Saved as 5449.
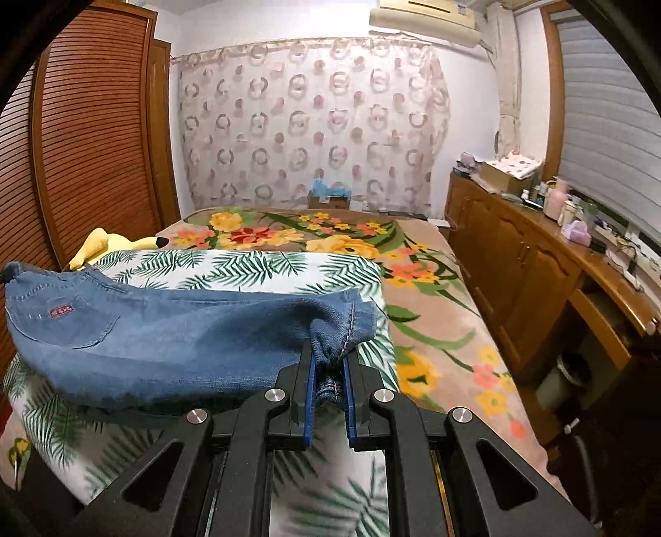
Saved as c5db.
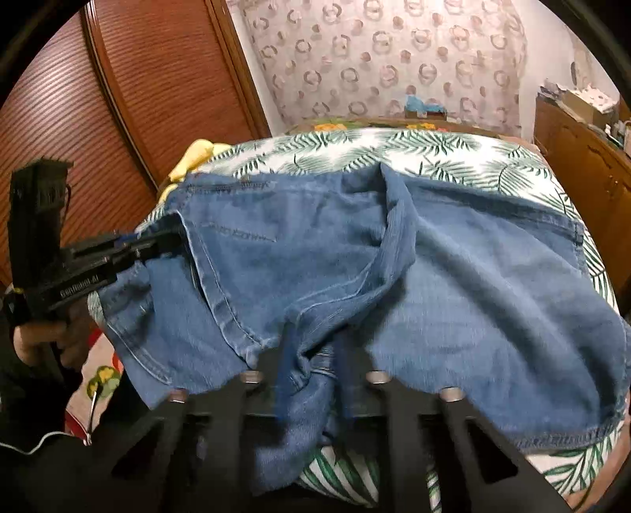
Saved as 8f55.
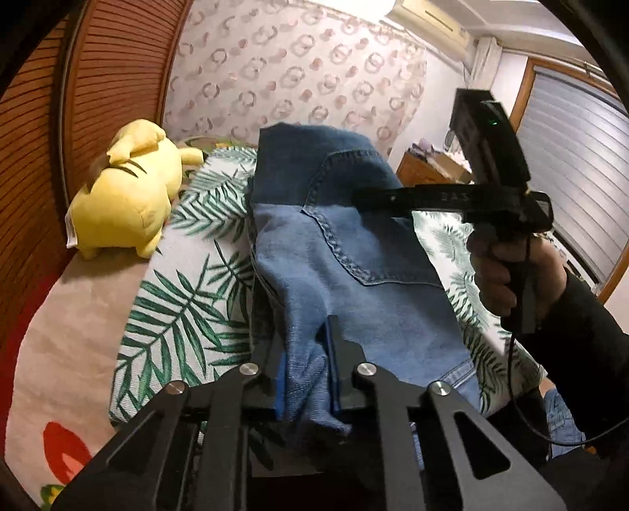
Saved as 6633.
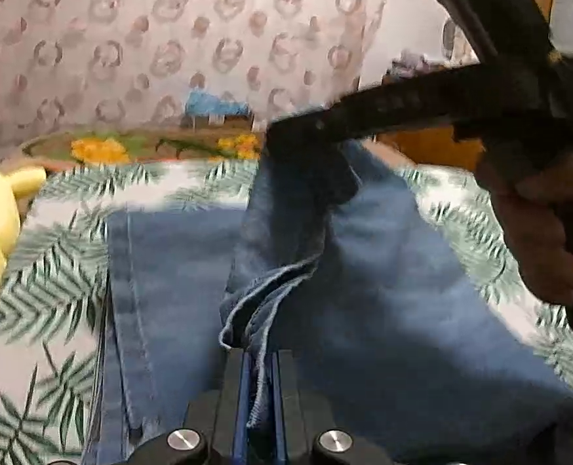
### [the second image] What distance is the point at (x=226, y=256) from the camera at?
Around 0.173 metres.

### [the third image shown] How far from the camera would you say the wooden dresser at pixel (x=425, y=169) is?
1.794 metres.

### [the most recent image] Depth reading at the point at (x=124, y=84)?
Roughly 1.803 metres.

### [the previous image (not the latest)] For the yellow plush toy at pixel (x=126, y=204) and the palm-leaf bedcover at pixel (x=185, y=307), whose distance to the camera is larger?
The yellow plush toy is further.

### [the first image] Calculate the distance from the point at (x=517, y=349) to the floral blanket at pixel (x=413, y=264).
About 0.727 metres apart.

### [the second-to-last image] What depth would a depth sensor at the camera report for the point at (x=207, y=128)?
Depth: 1.624 metres.

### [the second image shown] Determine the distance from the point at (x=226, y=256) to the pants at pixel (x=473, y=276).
I'd say 0.167 metres.

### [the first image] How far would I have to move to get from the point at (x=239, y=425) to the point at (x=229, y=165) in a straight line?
Estimated: 2.182 metres.

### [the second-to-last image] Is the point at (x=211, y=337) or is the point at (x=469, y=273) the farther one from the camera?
That's the point at (x=469, y=273).

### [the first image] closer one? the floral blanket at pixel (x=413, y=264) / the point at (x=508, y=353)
The floral blanket at pixel (x=413, y=264), I think.

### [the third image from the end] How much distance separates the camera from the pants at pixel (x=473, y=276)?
0.121 metres, roughly.

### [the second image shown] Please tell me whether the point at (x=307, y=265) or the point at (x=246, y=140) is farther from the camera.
The point at (x=246, y=140) is deeper.

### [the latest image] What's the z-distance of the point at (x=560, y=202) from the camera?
Maybe 0.136 metres.

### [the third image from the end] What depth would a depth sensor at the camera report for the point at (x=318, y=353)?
About 0.111 metres.

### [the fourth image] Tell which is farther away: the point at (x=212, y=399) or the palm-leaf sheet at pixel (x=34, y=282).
The palm-leaf sheet at pixel (x=34, y=282), by depth.

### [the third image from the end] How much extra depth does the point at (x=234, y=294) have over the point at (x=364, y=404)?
Depth difference is 0.087 metres.

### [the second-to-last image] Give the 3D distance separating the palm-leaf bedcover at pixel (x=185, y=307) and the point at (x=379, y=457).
Just about 0.137 metres.

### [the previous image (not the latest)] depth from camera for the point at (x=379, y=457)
Somewhere near 0.044 metres.

